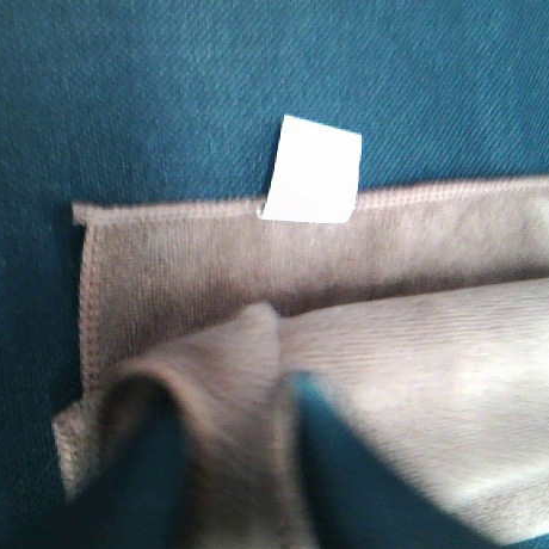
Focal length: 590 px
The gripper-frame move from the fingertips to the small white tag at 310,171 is 0.024 m right, 0.032 m up and 0.084 m forward.
